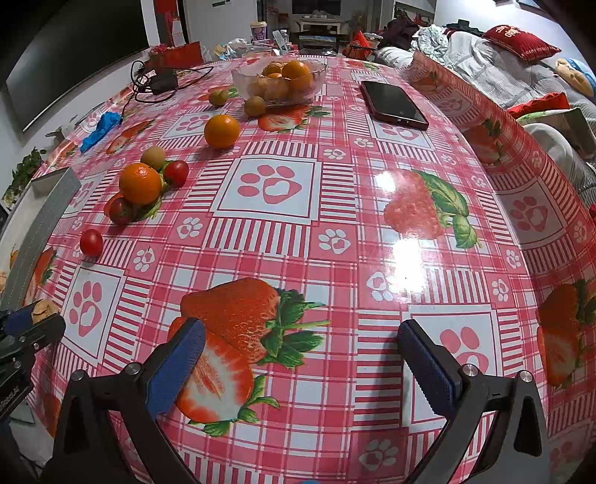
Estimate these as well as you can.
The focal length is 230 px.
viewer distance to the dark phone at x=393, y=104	245 mm
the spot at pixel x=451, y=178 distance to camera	178 mm
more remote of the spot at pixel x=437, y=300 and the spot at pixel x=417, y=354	the spot at pixel x=437, y=300
